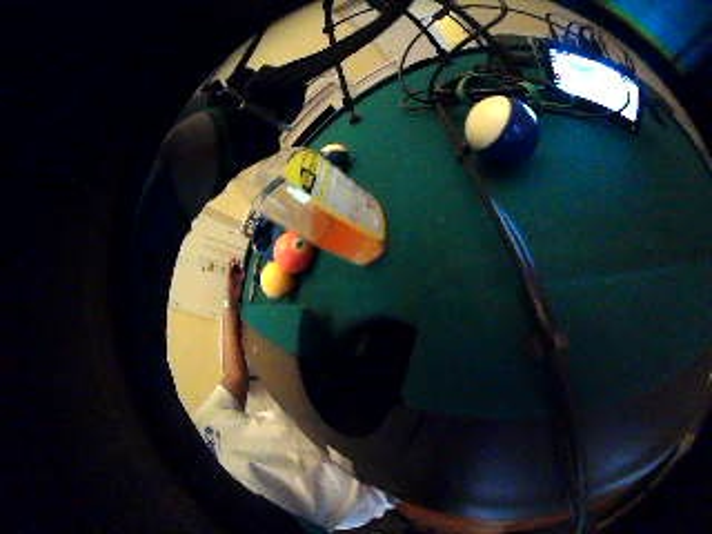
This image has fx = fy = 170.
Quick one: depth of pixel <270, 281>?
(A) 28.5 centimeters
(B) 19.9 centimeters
B
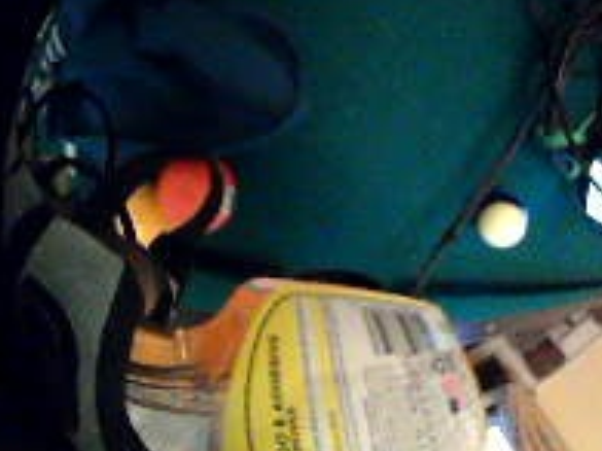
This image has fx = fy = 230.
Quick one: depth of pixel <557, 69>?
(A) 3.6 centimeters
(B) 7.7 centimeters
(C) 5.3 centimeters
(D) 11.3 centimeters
B
